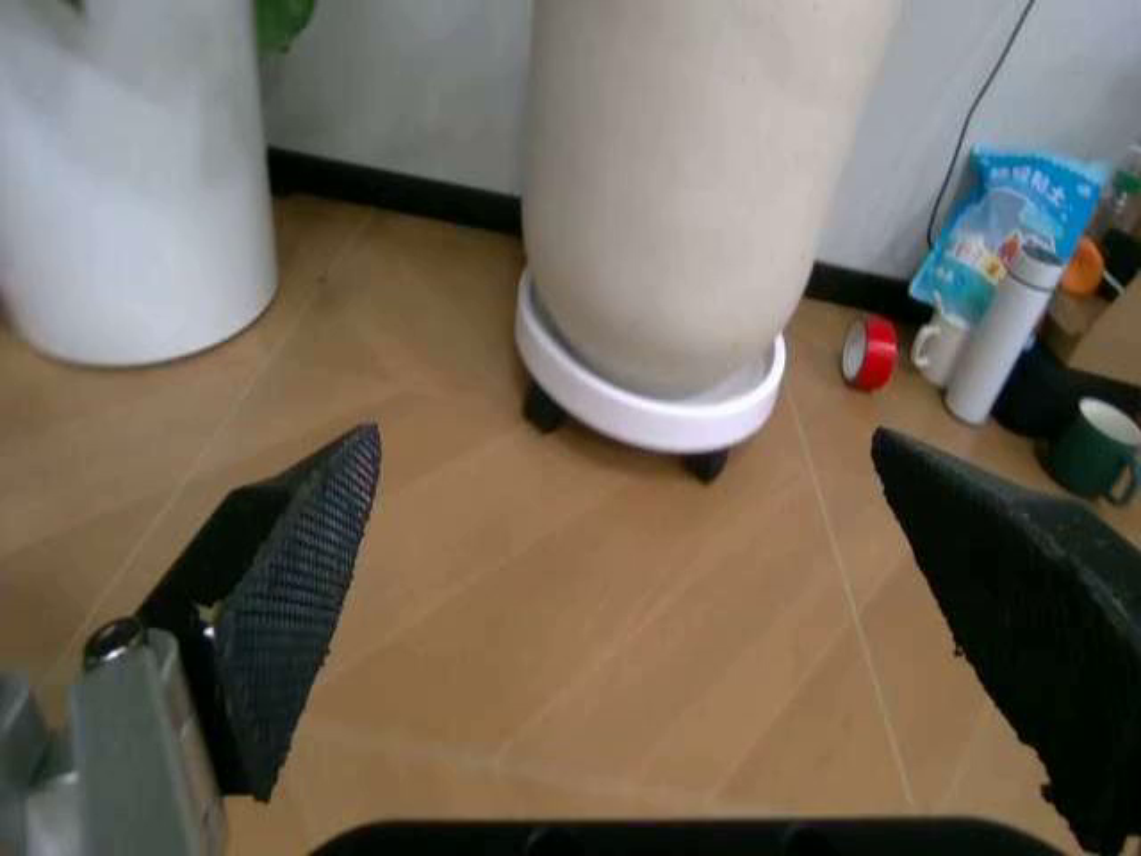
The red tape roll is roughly 8.6 centimeters across.
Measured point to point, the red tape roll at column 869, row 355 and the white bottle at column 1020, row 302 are 22.3 centimeters apart.
